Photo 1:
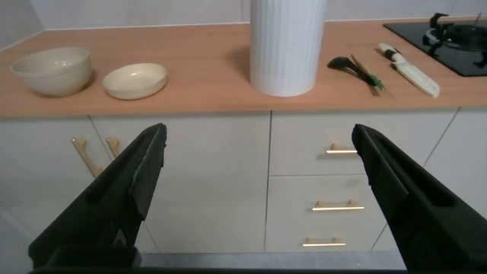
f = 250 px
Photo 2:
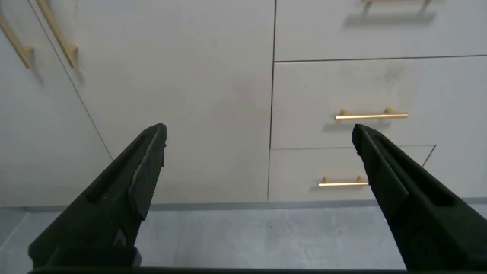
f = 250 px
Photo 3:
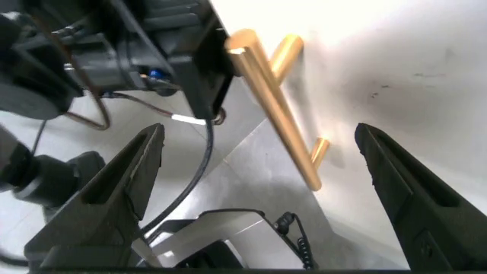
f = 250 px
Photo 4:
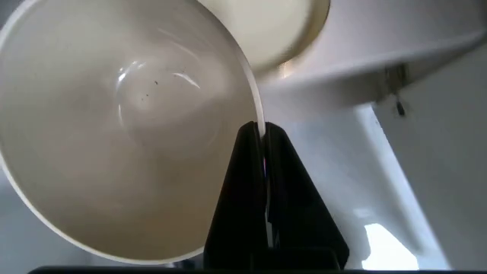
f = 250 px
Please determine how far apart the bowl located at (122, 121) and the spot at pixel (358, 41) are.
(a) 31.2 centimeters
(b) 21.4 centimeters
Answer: b
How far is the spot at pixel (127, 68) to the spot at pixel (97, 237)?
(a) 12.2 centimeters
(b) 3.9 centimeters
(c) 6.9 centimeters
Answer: a
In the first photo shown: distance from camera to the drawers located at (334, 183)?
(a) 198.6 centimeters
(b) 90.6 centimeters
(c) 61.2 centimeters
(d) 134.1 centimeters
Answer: c
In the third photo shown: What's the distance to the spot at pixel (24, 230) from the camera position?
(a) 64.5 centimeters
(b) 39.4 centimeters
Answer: a
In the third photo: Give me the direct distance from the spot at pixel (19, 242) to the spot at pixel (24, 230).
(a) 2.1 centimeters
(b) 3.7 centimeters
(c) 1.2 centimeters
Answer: b
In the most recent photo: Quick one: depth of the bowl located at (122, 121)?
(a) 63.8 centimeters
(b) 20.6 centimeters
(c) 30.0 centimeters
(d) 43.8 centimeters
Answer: b
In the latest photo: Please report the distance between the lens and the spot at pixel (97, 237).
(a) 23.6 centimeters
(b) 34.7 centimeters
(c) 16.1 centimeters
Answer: c
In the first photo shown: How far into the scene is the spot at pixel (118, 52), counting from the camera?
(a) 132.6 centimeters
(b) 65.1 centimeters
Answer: b
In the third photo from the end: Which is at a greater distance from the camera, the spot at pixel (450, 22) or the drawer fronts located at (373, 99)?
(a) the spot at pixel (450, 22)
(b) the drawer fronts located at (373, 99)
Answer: b
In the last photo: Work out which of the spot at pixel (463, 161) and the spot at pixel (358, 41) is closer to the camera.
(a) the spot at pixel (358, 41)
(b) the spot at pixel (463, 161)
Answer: a
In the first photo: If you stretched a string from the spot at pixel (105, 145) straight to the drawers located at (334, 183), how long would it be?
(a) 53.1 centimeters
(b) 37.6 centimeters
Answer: a
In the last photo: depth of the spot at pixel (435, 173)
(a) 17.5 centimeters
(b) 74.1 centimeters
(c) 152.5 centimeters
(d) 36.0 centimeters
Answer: d
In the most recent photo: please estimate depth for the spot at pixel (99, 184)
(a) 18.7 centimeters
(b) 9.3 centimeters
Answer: a
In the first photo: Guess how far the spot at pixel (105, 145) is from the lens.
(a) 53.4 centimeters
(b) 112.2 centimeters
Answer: a
